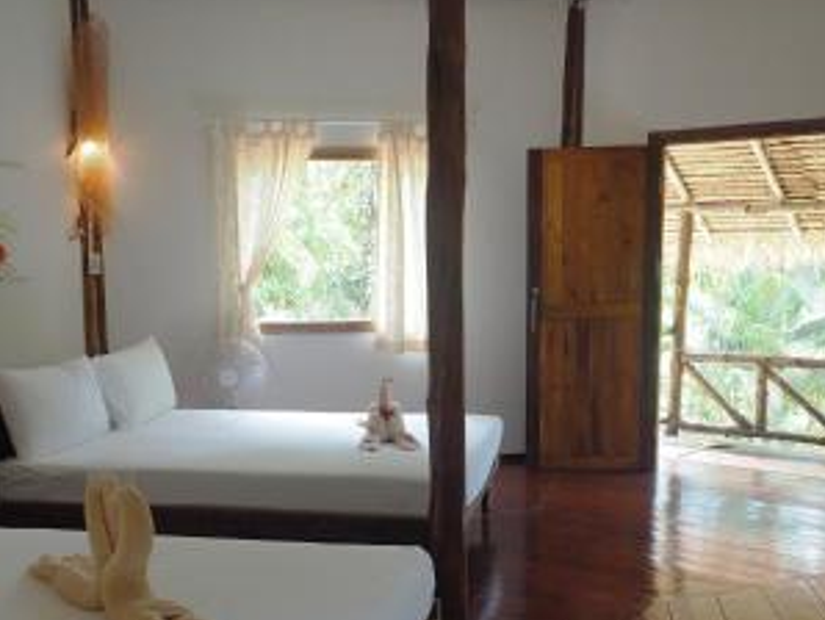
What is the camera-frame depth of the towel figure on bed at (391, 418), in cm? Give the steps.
Opposite edges: (389, 378), (389, 447)
True size across the line of sight: about 29.3 cm
Size in the image = 447 - 378 = 69 px
Focal length: about 970 px
Distance from the camera = focal length * true size / size in the image = 970 * 29.3 / 69 = 411.9 cm
